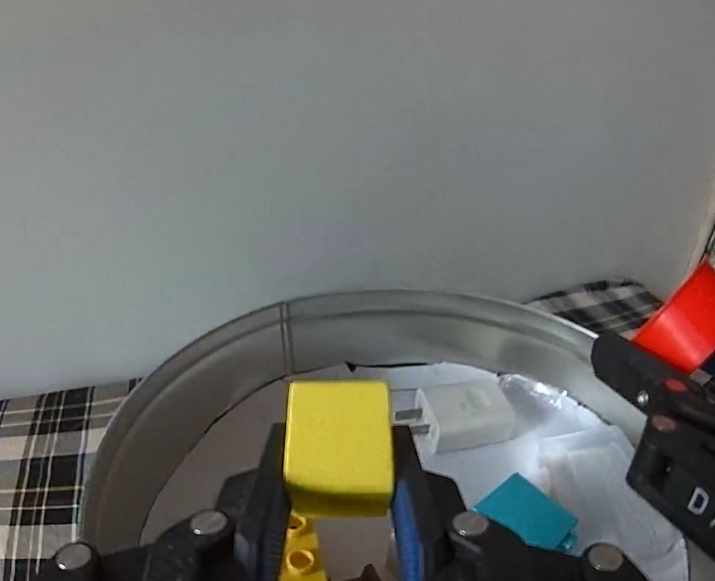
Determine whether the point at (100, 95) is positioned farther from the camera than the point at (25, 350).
nope
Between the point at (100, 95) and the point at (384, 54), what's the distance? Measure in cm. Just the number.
17.5
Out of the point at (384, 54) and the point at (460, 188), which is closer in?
point at (384, 54)
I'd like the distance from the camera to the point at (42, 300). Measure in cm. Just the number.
24.1
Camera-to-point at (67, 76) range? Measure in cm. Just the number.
19.6
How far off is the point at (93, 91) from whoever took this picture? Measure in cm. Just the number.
20.7
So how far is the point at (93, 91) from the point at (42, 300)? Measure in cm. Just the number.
13.7
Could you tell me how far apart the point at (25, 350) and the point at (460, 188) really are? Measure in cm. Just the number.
33.7
